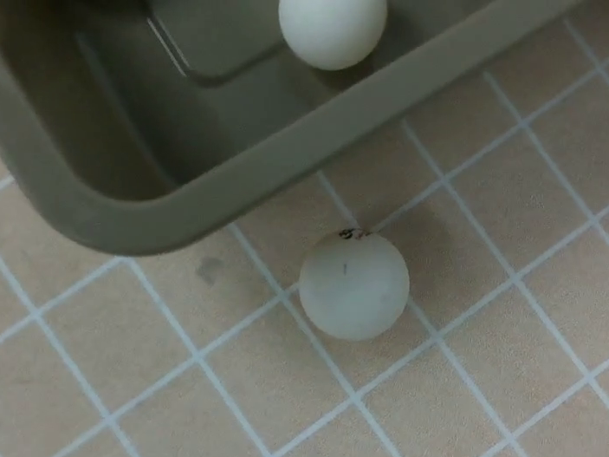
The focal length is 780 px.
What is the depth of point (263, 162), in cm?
21.6
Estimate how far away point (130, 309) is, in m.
0.300
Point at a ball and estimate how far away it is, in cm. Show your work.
Position in the image: (353, 287)
Edge pixels: (300, 270), (406, 300)
Size in the image = √((406 − 300)² + (300 − 270)²) = 110 px
Actual size ≈ 3.9 cm
Distance from the camera = focal length × actual size ÷ size in the image = 780 × 3.9 ÷ 110 = 27.7 cm
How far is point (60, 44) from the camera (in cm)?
29.5
